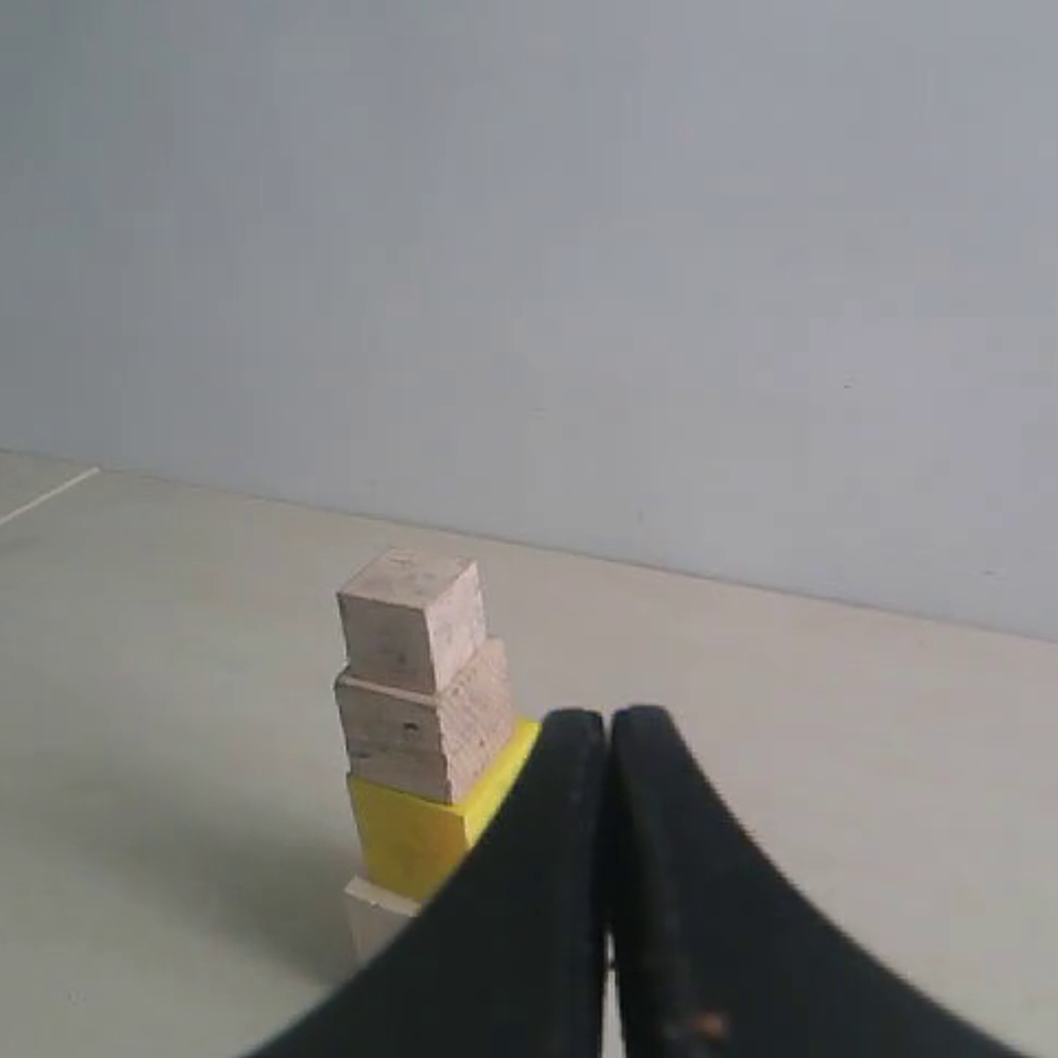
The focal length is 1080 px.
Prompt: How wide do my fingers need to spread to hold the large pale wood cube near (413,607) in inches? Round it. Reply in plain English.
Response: 2in

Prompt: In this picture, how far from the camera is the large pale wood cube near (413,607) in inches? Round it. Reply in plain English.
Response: I'd say 16in.

